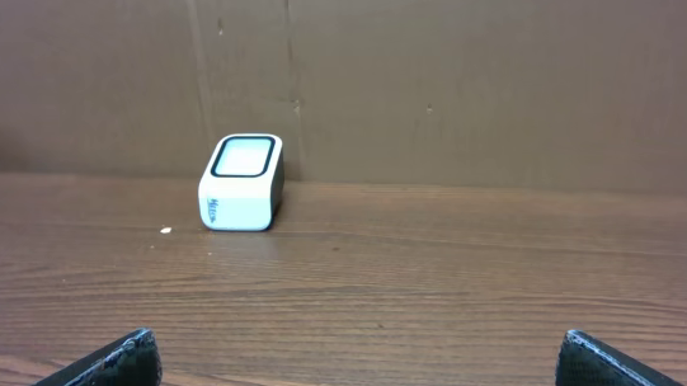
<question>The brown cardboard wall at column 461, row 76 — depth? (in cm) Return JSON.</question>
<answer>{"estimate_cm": 55.8}</answer>
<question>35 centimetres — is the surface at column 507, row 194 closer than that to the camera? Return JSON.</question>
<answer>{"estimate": false}</answer>
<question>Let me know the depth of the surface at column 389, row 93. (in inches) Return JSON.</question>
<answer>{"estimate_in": 23.0}</answer>
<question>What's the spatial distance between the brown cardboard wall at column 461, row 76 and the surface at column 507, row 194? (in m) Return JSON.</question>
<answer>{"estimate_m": 0.179}</answer>
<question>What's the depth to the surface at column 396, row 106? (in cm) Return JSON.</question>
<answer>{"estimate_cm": 58.9}</answer>
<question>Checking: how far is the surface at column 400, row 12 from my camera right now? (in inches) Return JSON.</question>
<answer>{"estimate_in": 21.2}</answer>
